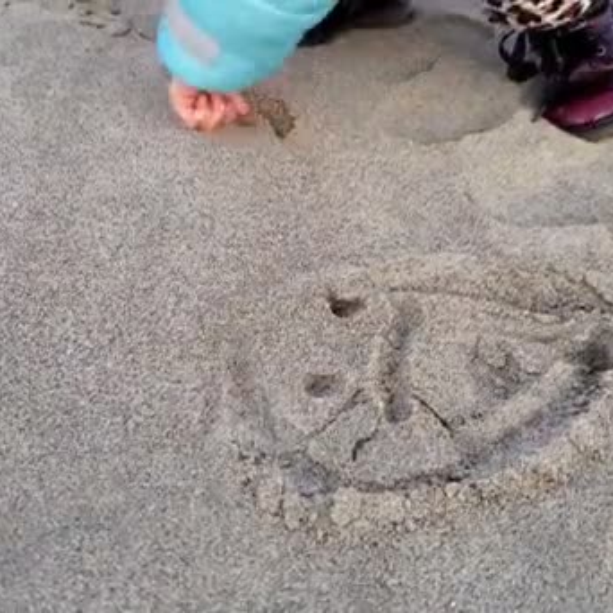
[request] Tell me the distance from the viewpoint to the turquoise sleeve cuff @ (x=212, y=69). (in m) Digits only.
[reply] 1.565
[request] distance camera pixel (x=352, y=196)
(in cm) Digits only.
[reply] 156.3
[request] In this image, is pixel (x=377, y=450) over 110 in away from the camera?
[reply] no
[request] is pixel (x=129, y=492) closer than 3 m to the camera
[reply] yes
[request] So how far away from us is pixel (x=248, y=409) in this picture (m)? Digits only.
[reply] 1.377
